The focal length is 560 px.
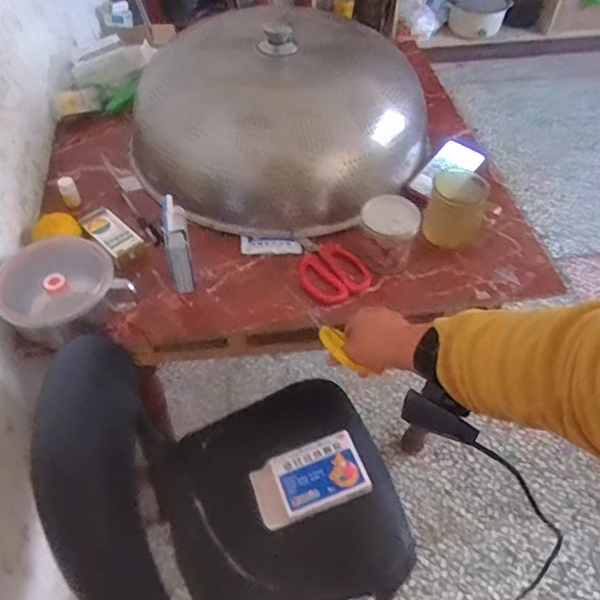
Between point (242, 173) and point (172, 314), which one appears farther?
point (242, 173)

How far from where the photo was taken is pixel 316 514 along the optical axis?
861mm

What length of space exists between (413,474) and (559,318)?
104.0 cm

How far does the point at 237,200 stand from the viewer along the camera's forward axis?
0.873 meters

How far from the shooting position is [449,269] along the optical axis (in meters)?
0.854

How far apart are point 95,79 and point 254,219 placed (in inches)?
20.22

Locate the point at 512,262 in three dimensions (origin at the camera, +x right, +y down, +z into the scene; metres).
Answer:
(0.333, -0.059, 0.868)

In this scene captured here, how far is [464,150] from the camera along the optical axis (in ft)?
3.263

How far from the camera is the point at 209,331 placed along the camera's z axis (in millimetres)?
776

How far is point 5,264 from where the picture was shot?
0.772m

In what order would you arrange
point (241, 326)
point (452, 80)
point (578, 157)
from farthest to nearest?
point (452, 80)
point (578, 157)
point (241, 326)

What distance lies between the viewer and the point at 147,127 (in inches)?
36.44

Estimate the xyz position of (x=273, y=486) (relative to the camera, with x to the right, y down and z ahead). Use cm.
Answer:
(-4.2, 28.8, 85.8)

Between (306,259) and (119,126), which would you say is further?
(119,126)

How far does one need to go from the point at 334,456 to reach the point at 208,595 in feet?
0.873

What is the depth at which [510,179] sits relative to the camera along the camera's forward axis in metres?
2.088

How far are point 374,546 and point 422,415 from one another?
435mm

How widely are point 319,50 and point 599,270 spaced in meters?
1.271

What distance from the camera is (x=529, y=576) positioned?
3.864 ft

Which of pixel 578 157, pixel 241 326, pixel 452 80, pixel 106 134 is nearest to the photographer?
pixel 241 326

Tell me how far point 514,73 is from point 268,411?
2.137 meters

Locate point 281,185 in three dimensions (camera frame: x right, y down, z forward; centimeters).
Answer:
(-2.8, -17.8, 86.4)

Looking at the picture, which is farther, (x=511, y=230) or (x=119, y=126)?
(x=119, y=126)
